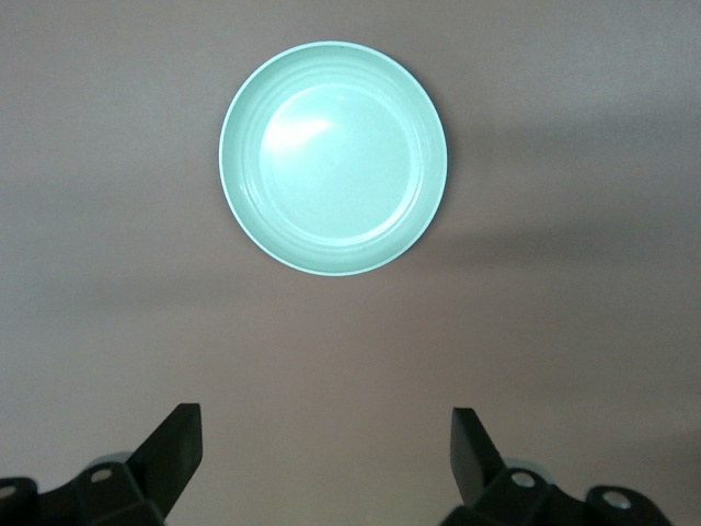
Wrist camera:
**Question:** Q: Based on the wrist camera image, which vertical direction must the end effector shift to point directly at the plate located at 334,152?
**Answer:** up

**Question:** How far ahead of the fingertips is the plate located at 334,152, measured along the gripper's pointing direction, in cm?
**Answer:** about 23.6cm

